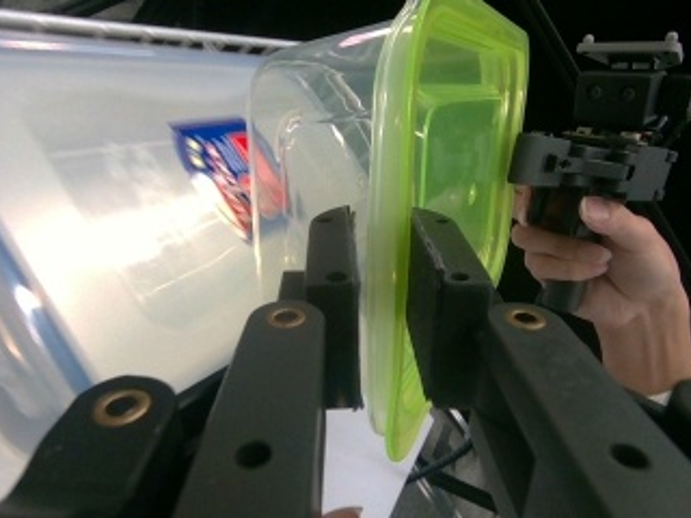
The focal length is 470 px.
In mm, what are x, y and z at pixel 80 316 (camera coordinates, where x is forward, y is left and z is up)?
(118, 67, -14)

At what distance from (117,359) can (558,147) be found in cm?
21.0

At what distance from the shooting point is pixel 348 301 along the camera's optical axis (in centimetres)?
8.4

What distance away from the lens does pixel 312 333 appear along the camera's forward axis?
0.239 ft

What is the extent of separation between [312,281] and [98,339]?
0.225ft

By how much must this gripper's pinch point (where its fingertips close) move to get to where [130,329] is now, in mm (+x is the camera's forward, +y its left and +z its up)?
(18, 63, -23)

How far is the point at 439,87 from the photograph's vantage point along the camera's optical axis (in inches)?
6.83

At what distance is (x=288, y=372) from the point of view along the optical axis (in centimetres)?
6.4

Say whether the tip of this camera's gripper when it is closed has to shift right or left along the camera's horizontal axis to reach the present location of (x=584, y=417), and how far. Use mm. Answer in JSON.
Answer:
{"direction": "right", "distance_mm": 23}

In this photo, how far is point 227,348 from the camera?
0.482 feet

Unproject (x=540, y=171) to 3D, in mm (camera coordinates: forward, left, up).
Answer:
(226, -95, 42)

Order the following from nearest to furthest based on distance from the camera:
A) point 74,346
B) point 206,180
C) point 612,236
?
point 74,346, point 206,180, point 612,236

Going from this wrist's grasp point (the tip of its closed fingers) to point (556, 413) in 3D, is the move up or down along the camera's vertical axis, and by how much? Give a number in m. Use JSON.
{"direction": "down", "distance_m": 0.023}

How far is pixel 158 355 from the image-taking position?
5.07 inches

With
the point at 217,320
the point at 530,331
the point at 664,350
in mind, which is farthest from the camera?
the point at 664,350

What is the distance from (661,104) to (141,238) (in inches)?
11.39

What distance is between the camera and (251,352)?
0.068 metres

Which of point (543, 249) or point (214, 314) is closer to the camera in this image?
point (214, 314)

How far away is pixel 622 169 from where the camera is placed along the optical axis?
23.8cm

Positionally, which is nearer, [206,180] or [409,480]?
[206,180]

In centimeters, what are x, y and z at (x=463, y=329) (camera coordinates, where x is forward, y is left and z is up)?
(8.5, -2.1, -1.3)

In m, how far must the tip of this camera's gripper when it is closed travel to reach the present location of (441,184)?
0.096

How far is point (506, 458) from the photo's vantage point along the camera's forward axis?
0.074 meters

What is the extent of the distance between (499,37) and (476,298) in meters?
0.140

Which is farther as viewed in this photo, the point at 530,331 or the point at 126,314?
the point at 126,314

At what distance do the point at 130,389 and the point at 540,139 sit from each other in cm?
20.8
